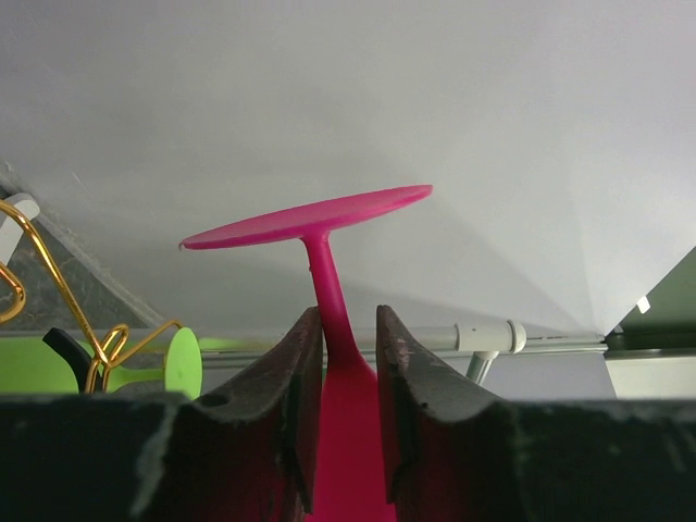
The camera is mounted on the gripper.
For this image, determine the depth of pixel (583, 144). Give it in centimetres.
about 48.1 cm

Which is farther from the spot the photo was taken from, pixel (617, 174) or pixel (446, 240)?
pixel (446, 240)

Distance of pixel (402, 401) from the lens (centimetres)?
about 7.5 cm

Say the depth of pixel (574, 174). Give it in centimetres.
about 52.1 cm

